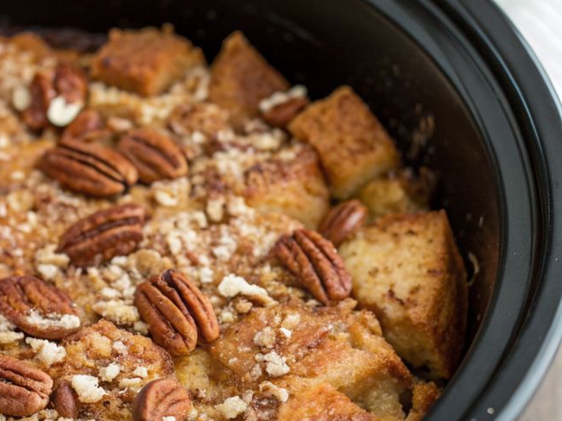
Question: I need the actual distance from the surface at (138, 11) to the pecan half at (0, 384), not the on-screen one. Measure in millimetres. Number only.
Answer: 199

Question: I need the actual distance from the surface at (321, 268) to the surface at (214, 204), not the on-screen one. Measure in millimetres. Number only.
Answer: 46

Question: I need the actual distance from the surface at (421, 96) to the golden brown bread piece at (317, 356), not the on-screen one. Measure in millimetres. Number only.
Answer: 108

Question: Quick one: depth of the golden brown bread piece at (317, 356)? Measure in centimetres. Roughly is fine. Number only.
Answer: 49

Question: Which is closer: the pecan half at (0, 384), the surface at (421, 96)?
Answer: pecan half at (0, 384)

